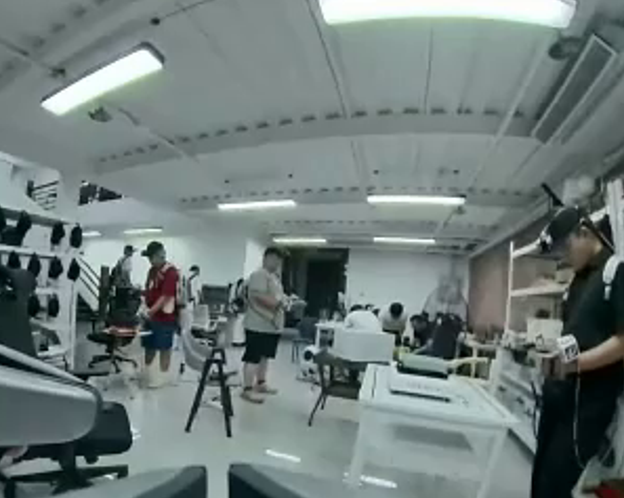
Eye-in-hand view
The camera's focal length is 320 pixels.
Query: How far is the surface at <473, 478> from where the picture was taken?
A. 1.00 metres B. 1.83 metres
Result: A
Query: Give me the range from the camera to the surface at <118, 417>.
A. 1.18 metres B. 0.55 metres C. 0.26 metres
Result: A
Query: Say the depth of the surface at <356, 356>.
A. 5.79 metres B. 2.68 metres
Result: B
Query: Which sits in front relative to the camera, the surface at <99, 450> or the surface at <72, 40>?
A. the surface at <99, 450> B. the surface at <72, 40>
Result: A
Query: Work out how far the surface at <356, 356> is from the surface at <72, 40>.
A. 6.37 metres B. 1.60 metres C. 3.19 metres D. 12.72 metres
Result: C
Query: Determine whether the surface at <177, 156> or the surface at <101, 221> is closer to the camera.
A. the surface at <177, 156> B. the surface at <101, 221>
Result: A
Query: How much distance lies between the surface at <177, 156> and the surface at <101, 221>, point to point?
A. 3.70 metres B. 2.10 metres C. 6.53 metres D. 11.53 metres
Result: B
